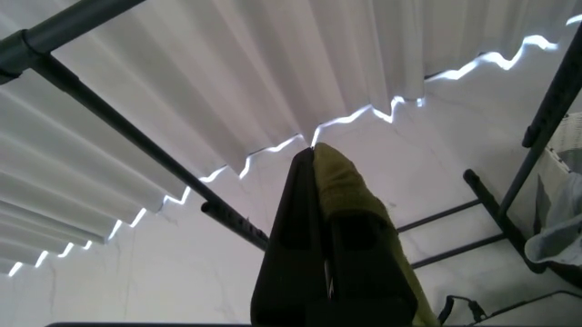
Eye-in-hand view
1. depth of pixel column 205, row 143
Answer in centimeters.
135.9cm
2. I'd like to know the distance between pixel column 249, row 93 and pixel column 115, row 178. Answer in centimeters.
76.4cm
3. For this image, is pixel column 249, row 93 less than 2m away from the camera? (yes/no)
yes
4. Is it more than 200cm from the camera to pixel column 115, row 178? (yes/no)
no
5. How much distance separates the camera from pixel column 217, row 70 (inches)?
46.0in
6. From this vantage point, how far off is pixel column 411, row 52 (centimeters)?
122.1cm
